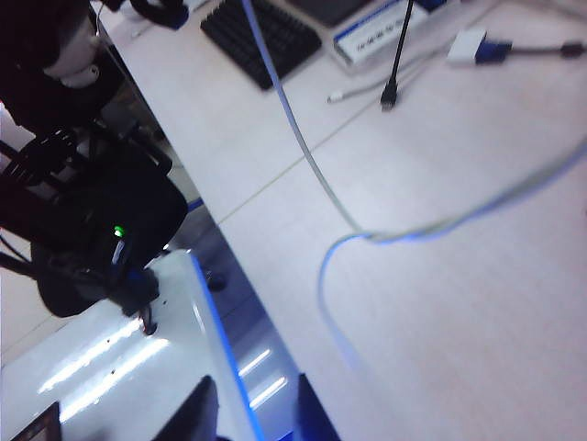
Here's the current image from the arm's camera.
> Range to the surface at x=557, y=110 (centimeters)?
It's about 48.7 centimeters away.
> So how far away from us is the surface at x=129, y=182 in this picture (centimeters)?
Estimated at 143.9 centimeters.
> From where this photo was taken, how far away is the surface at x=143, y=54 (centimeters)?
Its depth is about 108.6 centimeters.
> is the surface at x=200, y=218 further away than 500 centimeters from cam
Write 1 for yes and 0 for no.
0
